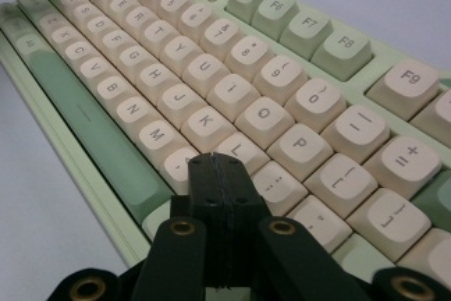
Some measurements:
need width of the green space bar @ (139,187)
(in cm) Looks like 1.7 cm.
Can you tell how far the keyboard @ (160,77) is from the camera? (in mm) The keyboard @ (160,77) sits about 143 mm away.
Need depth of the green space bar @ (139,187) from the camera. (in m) Roughly 0.118 m.
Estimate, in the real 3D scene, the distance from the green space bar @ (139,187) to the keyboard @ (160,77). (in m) Somewhere around 0.056 m.
